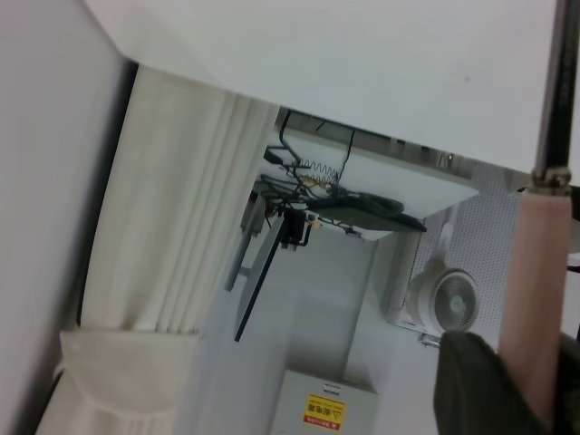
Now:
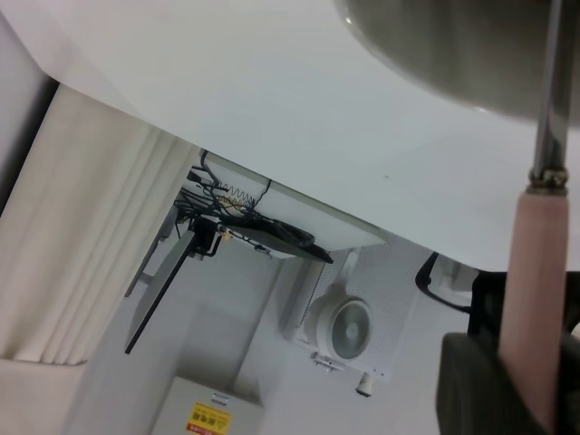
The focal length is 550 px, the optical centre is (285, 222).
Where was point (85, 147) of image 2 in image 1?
[169, 123]
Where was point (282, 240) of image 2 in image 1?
[370, 214]
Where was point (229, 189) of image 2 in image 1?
[311, 166]
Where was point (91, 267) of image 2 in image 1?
[189, 238]
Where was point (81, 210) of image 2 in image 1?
[173, 184]
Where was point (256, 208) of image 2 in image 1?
[340, 183]
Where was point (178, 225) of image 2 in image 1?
[268, 218]
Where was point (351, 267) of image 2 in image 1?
[447, 239]
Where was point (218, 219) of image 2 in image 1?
[306, 205]
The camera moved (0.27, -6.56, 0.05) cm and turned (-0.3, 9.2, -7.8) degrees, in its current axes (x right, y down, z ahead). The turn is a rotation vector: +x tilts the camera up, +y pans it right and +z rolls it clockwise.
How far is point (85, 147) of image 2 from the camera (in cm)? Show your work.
Same point in image 1: (169, 123)
Lens distortion: small
Corrected for the turn = (169, 123) rotated by (0.3, -9.2, 7.8) degrees = (89, 94)
Disparity in y = 94 - 147 = -53 px
Pixels from centre = 94 - 222 = -128 px
Depth = (focal length * move down - pixels from centre * move ahead) / disparity = (550 * (-6.56) - (-128) * 0.05) / (-53) = (-3608 - (-6.4)) / (-53) = -3601.6 / (-53) = 68.0 cm
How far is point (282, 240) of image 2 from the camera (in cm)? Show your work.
Same point in image 1: (370, 214)
Lens distortion: small
Corrected for the turn = (370, 214) rotated by (0.3, -9.2, 7.8) degrees = (282, 217)
Disparity in y = 217 - 240 = -23 px
Pixels from centre = 217 - 222 = -5 px
Depth = (focal length * move down - pixels from centre * move ahead) / disparity = (550 * (-6.56) - (-5) * 0.05) / (-23) = (-3608 - (-0.25)) / (-23) = -3607.75 / (-23) = 156.9 cm
